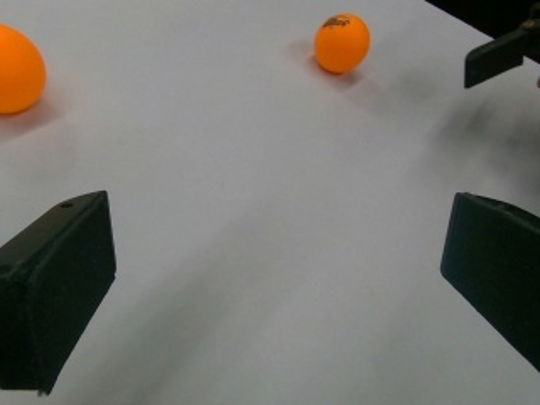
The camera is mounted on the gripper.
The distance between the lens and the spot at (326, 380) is fifteen centimetres.
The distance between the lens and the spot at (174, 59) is twenty-four centimetres.
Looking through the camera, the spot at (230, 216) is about eighteen centimetres away.
